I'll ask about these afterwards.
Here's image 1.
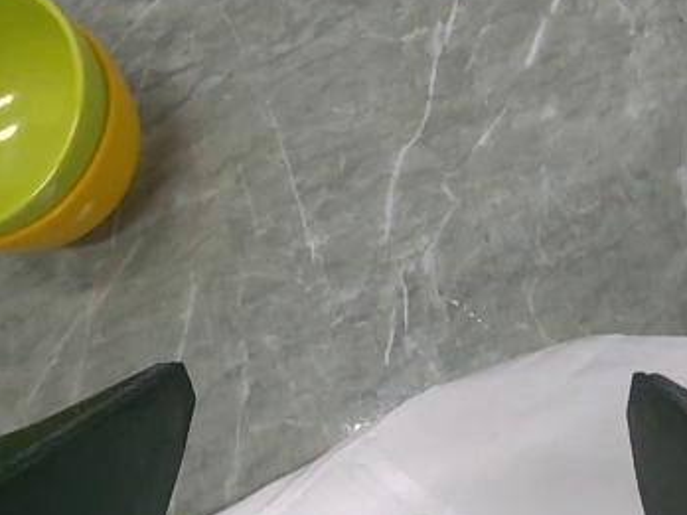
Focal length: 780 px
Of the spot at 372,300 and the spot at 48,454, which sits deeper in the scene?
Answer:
the spot at 372,300
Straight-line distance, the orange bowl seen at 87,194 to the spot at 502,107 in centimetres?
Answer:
18.5 cm
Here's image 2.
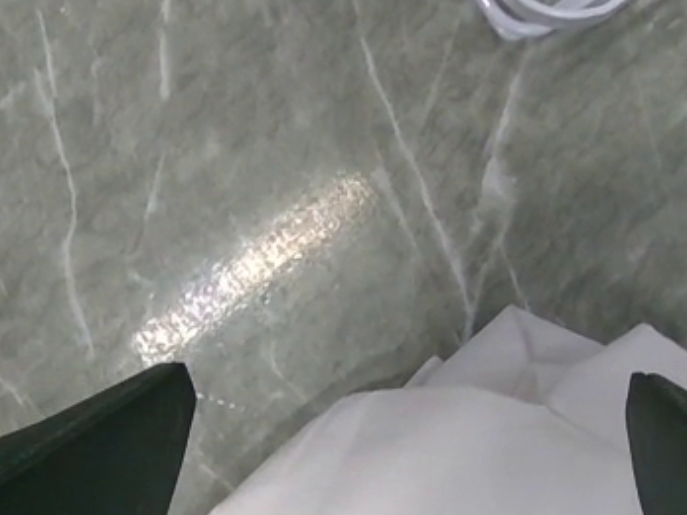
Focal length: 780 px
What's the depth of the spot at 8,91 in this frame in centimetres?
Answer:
31.4 cm
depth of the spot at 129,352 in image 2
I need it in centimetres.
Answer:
31.2 cm
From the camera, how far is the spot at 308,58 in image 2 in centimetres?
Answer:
30.2 cm
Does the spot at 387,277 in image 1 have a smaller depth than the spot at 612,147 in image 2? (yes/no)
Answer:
no
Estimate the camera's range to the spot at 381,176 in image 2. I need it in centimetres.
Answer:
30.0 cm
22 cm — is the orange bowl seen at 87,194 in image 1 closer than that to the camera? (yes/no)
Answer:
no
